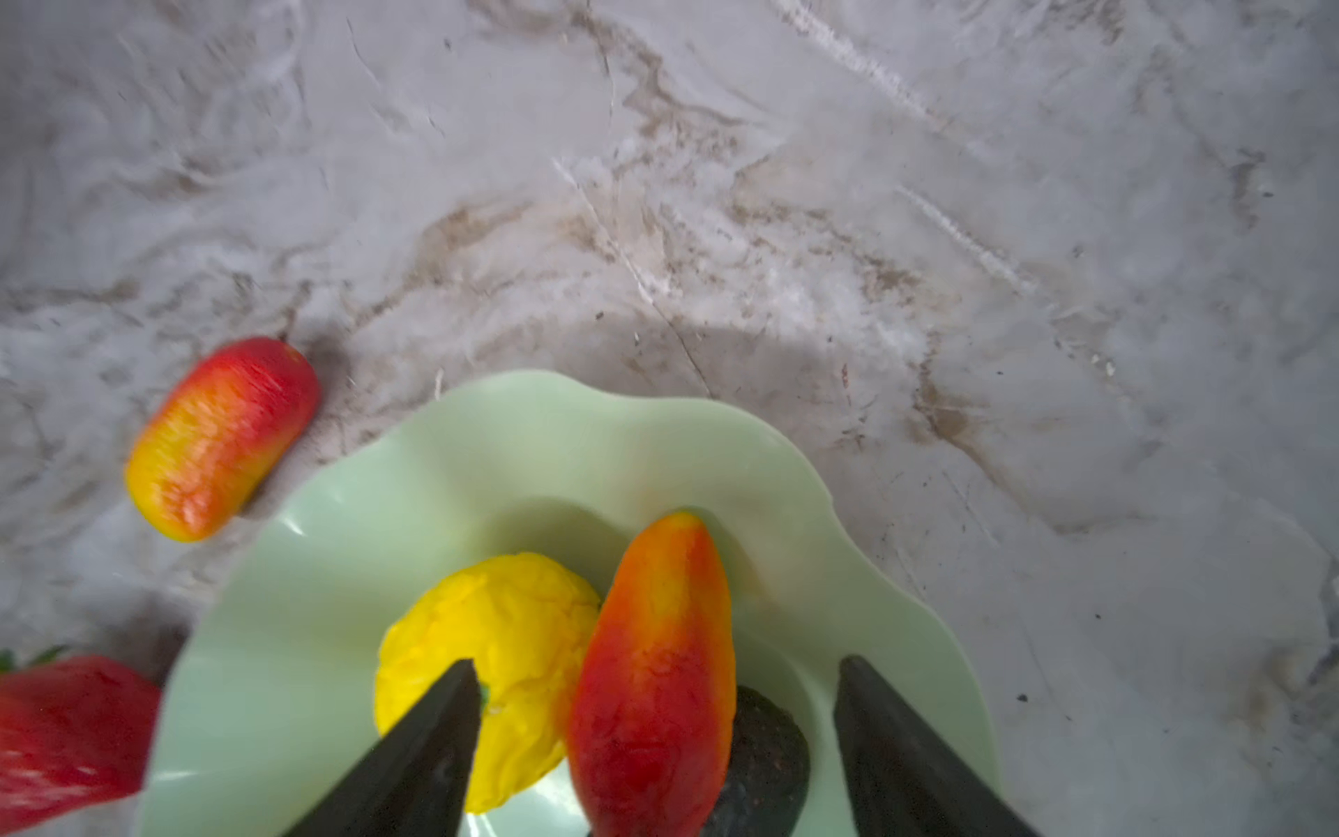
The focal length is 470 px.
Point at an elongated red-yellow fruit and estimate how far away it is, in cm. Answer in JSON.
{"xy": [653, 707], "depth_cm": 10.8}
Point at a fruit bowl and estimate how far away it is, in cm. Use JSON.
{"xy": [532, 463], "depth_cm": 15.3}
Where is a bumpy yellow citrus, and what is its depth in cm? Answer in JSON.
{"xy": [509, 614], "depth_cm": 12.8}
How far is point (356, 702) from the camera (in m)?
0.155
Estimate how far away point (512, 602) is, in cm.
13.1
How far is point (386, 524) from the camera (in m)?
0.152
